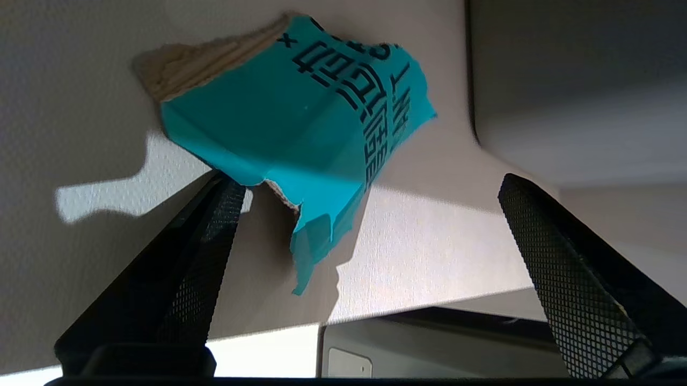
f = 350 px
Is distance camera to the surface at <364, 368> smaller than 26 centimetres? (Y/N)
N

